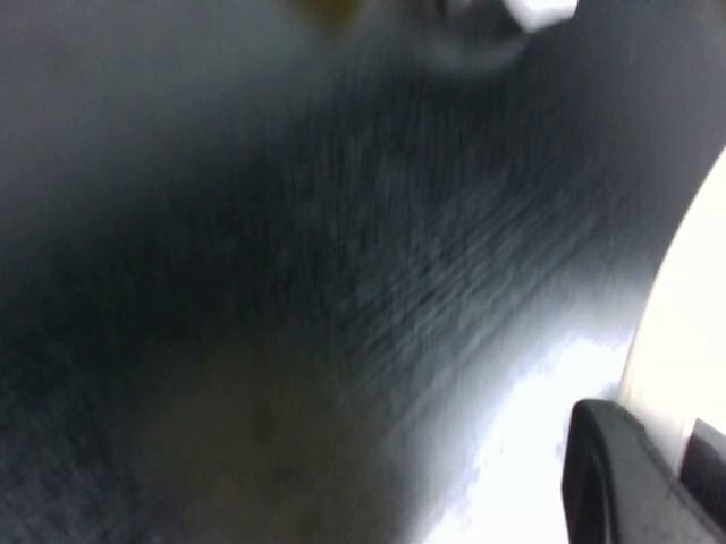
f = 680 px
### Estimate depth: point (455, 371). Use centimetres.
30.0cm.

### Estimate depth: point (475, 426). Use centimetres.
29.5cm.

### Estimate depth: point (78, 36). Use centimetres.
26.6cm.

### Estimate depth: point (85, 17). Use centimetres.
27.0cm.

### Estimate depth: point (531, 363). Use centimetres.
32.2cm.

